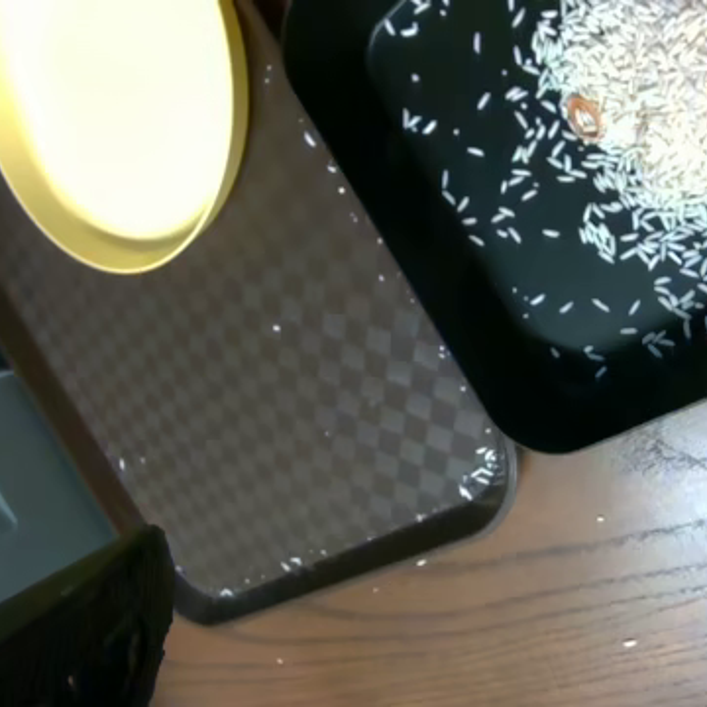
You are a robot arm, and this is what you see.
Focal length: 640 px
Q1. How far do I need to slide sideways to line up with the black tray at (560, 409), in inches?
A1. 1.7 inches to the right or so.

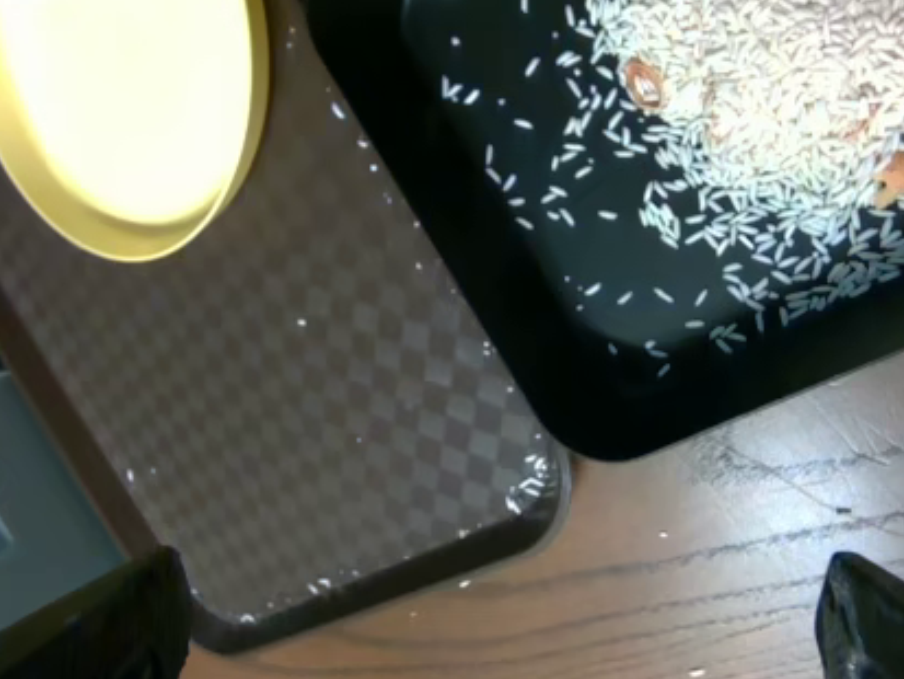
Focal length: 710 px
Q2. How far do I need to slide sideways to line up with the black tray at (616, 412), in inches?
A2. 1.6 inches to the right or so.

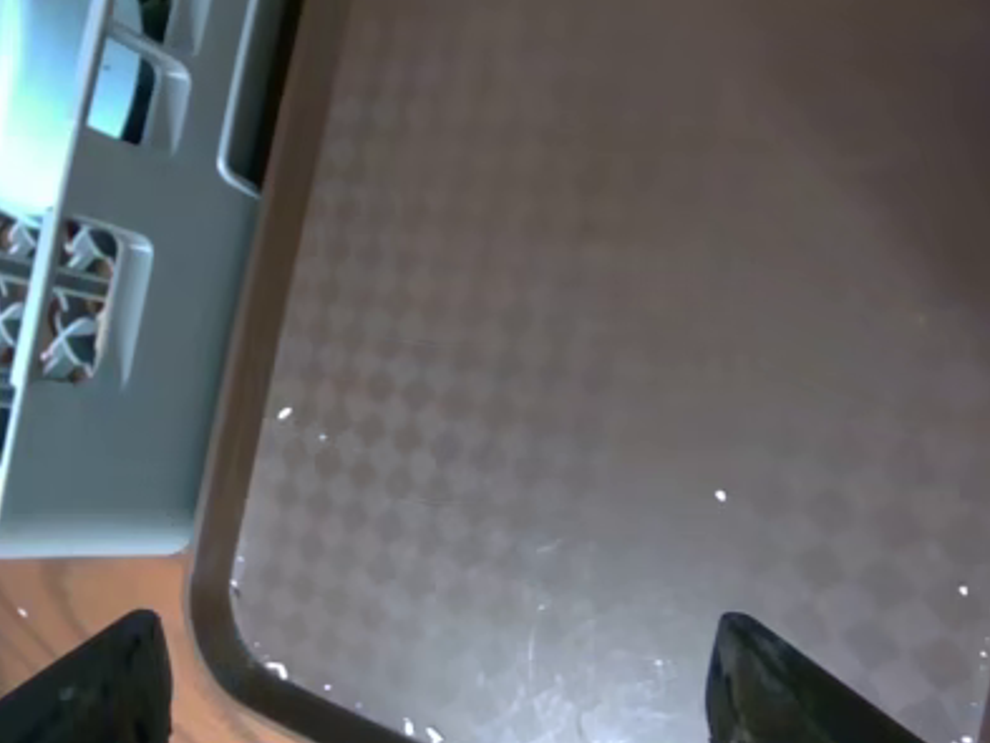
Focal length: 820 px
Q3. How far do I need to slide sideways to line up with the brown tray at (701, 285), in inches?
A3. 3.5 inches to the right or so.

